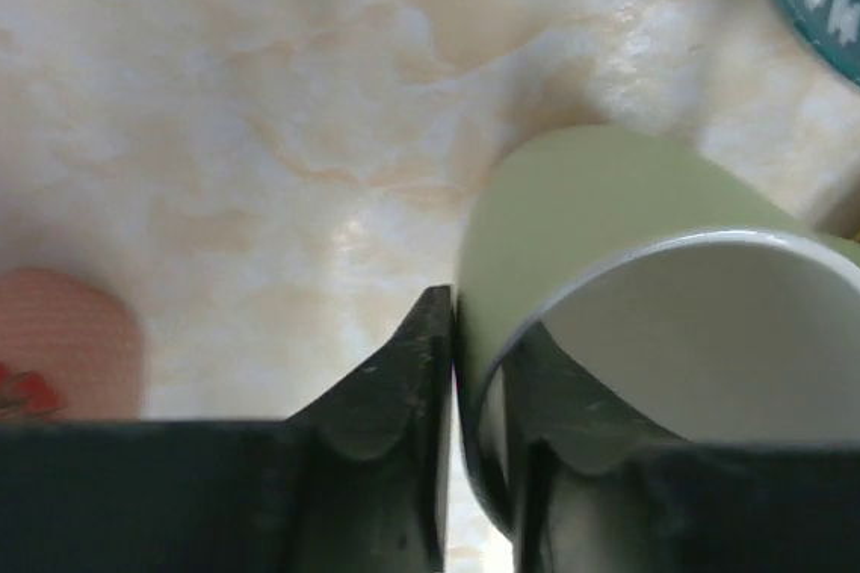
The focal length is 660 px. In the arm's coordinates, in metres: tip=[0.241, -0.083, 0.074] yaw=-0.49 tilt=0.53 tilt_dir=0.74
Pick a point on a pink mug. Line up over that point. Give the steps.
Pink mug: pixel (15, 349)
Going straight down, the gripper lands at: (440, 217)
Offset right in the image ≈ -0.103 m
Offset up in the image ≈ -0.007 m
Image right, in the arm's axes = (cos(yaw), sin(yaw)) = (cos(-0.49), sin(-0.49)) = (0.882, -0.471)
Image up, in the arm's axes = (-sin(yaw), cos(yaw)) = (0.471, 0.882)
Move = offset right × image right + offset up × image up = -0.103 × (0.882, -0.471) + (-0.007) × (0.471, 0.882) = (-0.094, 0.042) m
Goal = tip + move = (0.241, -0.083) + (-0.094, 0.042) = (0.147, -0.041) m
Length of the move = √((-0.094)² + 0.042²) = 0.103 m
Lined up already (within 0.02 m)? 0.103 ≥ 0.02, so no
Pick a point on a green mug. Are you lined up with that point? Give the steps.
Green mug: pixel (727, 315)
Going straight down, the gripper lands at: (440, 217)
Offset right in the image ≈ 0.063 m
Offset up in the image ≈ -0.007 m
Image right, in the arm's axes = (cos(yaw), sin(yaw)) = (cos(-0.49), sin(-0.49)) = (0.882, -0.471)
Image up, in the arm's axes = (-sin(yaw), cos(yaw)) = (0.471, 0.882)
Move = offset right × image right + offset up × image up = 0.063 × (0.882, -0.471) + (-0.007) × (0.471, 0.882) = (0.052, -0.036) m
Goal = tip + move = (0.241, -0.083) + (0.052, -0.036) = (0.293, -0.119) m
Length of the move = √(0.052² + (-0.036)²) = 0.063 m
Lined up (within 0.02 m)? 0.063 ≥ 0.02, so no
